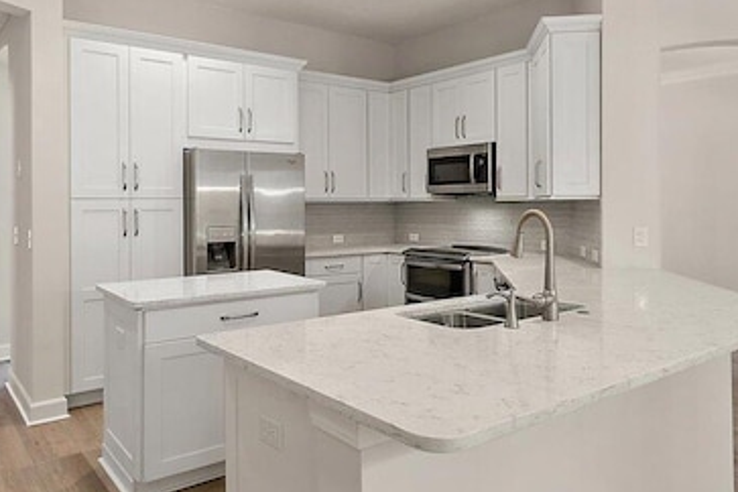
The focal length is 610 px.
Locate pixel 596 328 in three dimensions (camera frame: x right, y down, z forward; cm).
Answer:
(72, 26, 196)

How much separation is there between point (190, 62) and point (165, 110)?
417mm

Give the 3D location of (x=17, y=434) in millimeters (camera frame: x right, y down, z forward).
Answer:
(-2030, 1078, 3616)

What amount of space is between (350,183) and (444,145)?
94cm

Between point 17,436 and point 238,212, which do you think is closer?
point 17,436

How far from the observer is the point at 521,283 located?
117 inches

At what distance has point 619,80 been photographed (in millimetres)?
3724

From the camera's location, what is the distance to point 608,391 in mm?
1375

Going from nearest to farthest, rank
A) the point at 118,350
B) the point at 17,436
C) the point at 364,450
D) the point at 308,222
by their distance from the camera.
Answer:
1. the point at 364,450
2. the point at 118,350
3. the point at 17,436
4. the point at 308,222

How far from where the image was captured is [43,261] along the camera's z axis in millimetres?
3802

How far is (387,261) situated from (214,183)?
181 centimetres

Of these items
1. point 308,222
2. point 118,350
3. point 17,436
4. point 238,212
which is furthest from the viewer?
point 308,222

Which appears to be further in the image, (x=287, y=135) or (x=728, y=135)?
(x=728, y=135)

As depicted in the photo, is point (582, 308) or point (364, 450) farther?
point (582, 308)

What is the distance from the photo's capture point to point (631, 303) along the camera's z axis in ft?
7.86

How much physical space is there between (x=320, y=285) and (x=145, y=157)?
1.90 m

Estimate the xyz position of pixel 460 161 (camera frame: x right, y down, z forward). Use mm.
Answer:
(763, -709, 5063)

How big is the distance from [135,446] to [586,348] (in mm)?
2046

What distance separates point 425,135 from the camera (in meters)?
5.45

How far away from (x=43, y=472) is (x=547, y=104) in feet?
11.5

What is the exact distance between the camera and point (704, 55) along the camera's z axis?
6.24 metres

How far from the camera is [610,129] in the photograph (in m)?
3.77

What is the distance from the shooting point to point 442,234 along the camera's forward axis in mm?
5858
